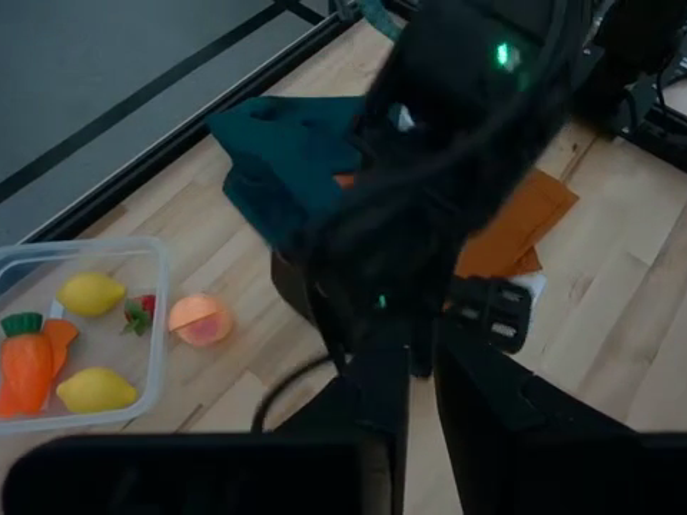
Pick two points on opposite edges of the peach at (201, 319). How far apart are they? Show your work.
Real span ≈ 5.1 cm
Edge pixels: (201, 293), (201, 346)
Span in the image = 346 - 293 = 53 px
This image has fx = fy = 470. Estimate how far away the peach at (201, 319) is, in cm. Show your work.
Depth = focal length * real span / span in the image = 470 * 5.1 / 53 = 45.2 cm
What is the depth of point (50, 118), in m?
1.72
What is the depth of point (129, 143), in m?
1.68
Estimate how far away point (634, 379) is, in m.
0.48
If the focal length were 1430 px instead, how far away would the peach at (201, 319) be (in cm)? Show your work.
Depth = focal length * real span / span in the image = 1430 * 5.1 / 53 = 137.6 cm
